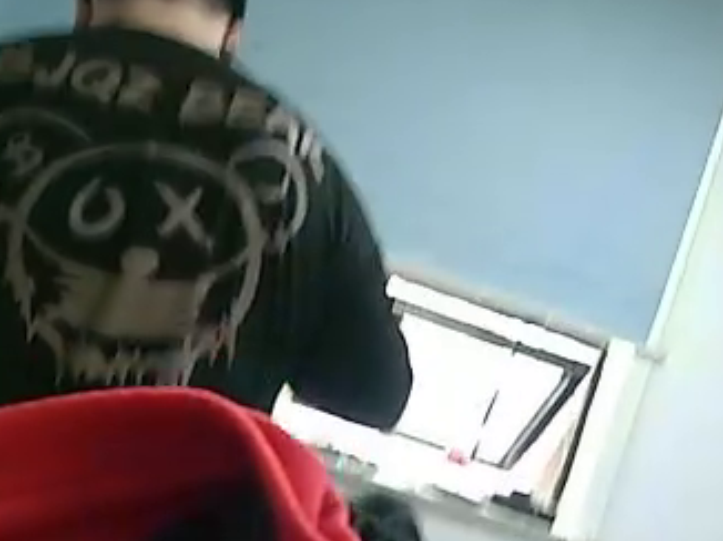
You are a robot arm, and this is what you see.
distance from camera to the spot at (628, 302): 2.72 metres
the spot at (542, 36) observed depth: 2.74 metres
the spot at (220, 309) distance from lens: 0.98 metres
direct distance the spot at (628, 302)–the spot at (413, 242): 0.61 metres
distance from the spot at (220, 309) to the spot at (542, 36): 1.98 metres
